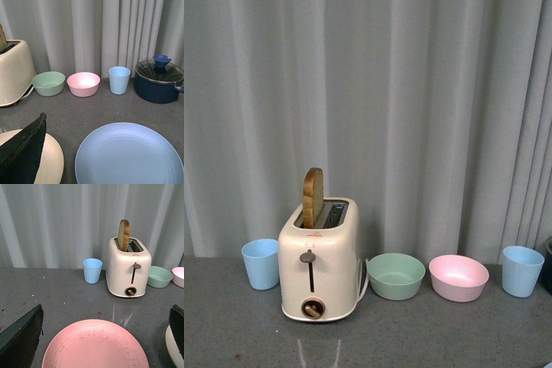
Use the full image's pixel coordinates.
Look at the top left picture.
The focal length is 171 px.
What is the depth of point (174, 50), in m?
0.656
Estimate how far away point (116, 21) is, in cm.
58.3
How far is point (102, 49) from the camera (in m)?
0.657
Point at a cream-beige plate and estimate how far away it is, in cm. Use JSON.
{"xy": [54, 158], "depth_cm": 36.6}
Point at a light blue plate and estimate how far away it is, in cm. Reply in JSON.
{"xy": [129, 155], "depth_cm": 39.3}
